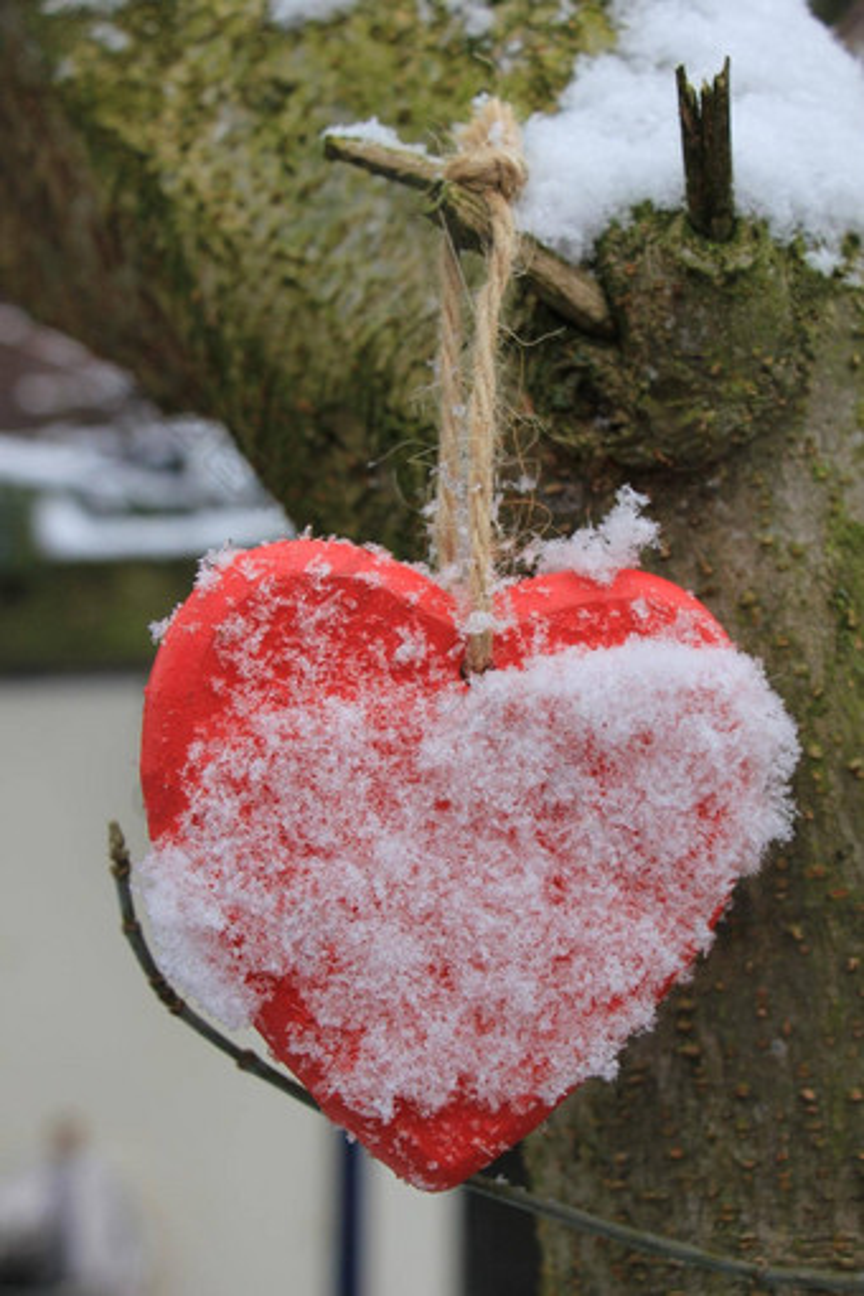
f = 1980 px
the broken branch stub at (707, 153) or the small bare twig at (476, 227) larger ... small bare twig
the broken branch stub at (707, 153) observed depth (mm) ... 317
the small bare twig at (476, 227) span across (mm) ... 7
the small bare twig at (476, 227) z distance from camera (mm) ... 312
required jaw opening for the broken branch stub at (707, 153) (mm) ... 7
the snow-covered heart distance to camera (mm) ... 308
